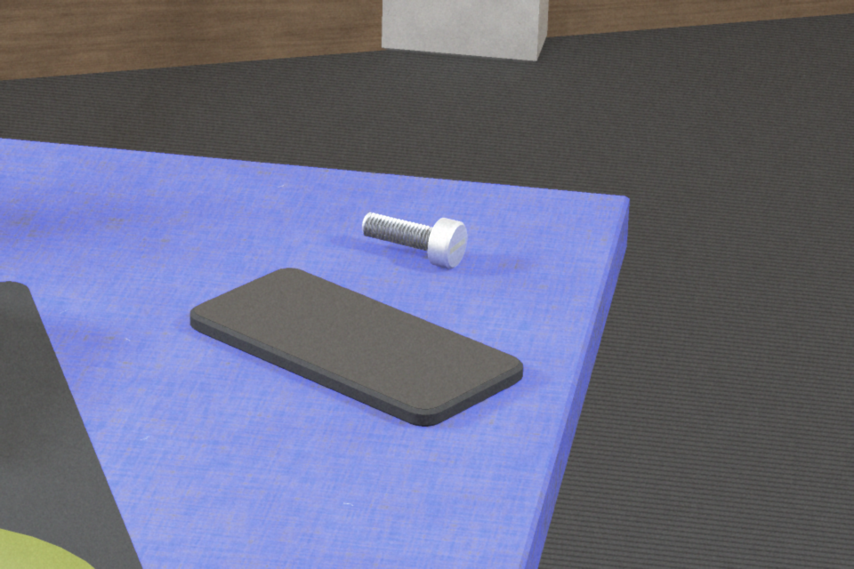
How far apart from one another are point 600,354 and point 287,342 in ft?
6.530

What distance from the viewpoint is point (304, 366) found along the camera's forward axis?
1.355 meters

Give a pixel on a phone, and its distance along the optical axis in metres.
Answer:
[358,346], 1.370 metres

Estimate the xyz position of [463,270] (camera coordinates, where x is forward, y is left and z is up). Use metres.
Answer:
(1.463, -0.017, 0.006)

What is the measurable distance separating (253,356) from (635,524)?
1.675m

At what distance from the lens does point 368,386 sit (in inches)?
52.60

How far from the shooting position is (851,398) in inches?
128.65

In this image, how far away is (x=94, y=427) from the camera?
131.4 cm

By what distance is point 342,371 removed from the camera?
1.348 metres

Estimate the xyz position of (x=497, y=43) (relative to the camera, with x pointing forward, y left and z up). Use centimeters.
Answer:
(411.1, -9.3, 31.8)

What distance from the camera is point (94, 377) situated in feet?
4.445

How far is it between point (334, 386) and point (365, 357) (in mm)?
23

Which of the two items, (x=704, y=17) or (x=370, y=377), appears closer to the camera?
(x=370, y=377)

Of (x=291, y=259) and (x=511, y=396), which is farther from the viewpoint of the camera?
(x=291, y=259)

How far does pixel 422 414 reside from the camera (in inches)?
51.87

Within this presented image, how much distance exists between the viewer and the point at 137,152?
1.581 metres

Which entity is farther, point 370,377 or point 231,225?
point 231,225

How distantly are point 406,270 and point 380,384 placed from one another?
134 millimetres
